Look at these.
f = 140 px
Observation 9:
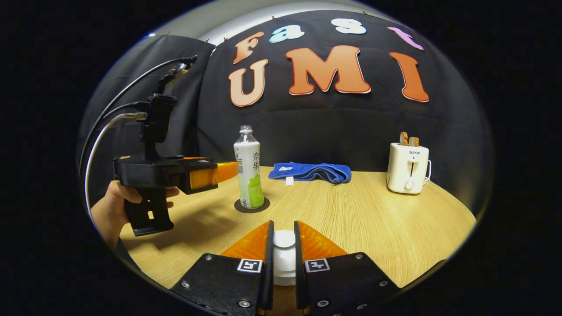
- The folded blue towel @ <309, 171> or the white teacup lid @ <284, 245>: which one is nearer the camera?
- the white teacup lid
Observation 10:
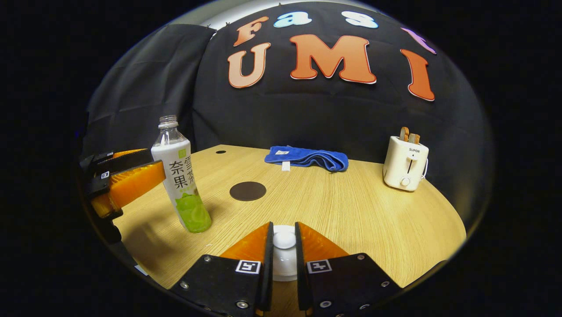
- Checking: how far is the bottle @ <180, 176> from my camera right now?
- 0.150 meters
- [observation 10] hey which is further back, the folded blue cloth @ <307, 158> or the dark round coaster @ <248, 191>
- the folded blue cloth
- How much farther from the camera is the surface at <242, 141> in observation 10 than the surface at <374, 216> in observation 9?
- 0.525 meters
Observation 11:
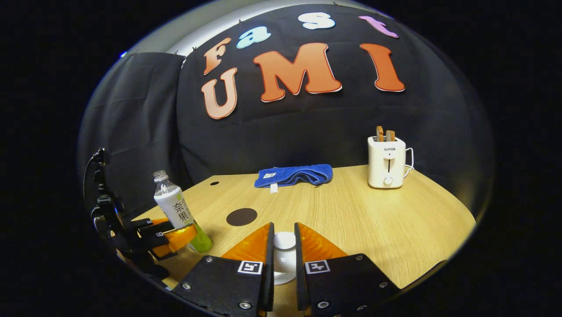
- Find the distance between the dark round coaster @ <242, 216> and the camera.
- 0.363 meters
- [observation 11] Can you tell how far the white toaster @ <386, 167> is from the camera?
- 0.311 meters
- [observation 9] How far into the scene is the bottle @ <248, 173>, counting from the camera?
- 0.284 meters
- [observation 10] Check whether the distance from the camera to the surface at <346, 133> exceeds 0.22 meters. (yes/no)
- yes
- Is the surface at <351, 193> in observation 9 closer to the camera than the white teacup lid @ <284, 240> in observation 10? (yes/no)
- no
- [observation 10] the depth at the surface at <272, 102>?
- 0.590 meters
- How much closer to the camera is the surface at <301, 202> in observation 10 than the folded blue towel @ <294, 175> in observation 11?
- 0.260 meters
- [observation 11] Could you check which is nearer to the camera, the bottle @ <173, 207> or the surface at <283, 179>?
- the bottle @ <173, 207>
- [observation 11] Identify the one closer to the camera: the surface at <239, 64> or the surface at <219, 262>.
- the surface at <219, 262>
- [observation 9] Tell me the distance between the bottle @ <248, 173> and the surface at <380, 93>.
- 0.575 meters
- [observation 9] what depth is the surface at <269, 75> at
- 0.585 meters
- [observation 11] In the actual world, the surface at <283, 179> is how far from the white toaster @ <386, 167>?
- 0.384 meters
